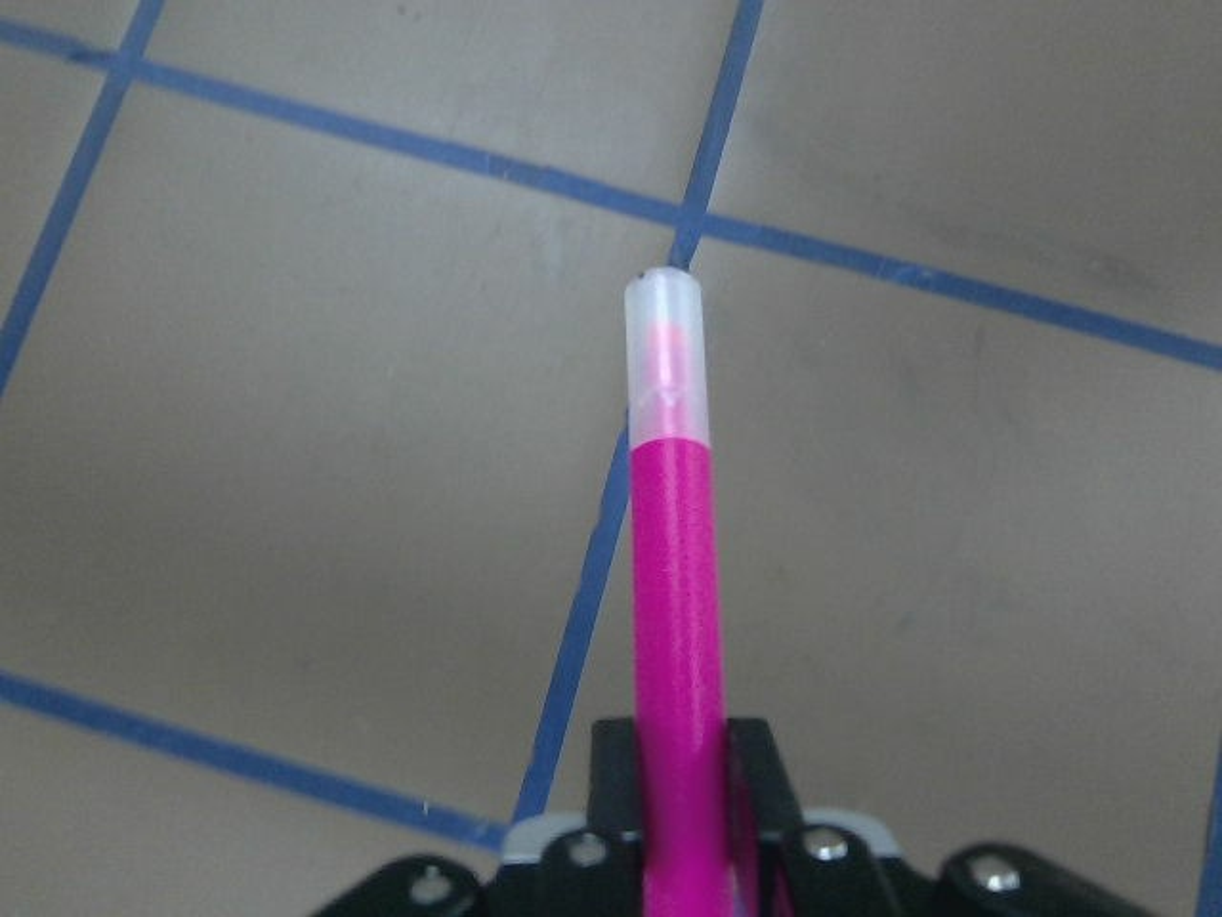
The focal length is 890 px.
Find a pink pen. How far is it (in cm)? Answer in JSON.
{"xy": [680, 707], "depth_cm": 15.1}
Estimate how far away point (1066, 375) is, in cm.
34.2
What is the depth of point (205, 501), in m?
0.330
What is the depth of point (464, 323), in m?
0.343
